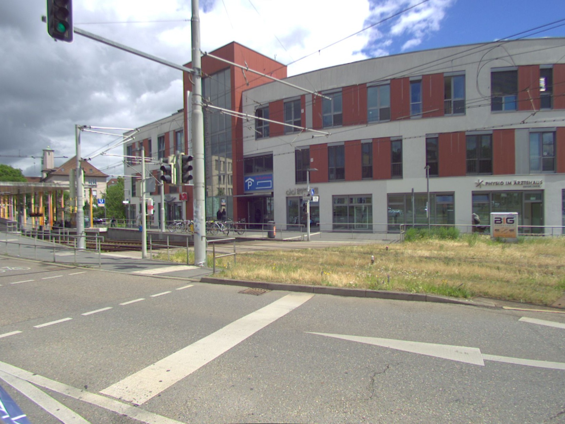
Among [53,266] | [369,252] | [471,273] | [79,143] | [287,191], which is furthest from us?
[287,191]

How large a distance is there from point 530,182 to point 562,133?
360cm

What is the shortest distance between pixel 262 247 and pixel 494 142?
17.4 meters

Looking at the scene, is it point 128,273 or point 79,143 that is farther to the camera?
point 79,143

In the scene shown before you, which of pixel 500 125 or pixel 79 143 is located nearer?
pixel 79 143

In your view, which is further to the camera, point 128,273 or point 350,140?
point 350,140

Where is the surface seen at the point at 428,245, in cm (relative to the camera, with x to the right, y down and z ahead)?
(647, 145, 1589)

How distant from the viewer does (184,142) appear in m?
35.8

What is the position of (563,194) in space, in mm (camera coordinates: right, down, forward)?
(17997, -1082, 23285)

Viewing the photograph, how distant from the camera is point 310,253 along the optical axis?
45.6 ft

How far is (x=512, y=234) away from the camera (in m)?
17.3

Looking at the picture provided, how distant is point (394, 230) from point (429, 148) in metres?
5.97

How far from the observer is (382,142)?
83.3ft

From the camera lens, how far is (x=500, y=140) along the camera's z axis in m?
23.6

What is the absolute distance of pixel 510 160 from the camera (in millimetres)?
23540

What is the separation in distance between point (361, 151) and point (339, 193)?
334cm

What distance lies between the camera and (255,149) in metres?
30.8

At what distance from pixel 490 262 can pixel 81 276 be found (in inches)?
445

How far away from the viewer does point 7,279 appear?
8.71 meters

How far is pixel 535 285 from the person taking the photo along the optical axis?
7.41 metres

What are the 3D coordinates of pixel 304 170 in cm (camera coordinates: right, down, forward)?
(172, -323, 2818)

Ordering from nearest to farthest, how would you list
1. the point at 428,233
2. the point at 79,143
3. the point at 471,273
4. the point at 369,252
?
1. the point at 471,273
2. the point at 369,252
3. the point at 79,143
4. the point at 428,233

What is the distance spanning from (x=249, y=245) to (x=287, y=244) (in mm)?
2077
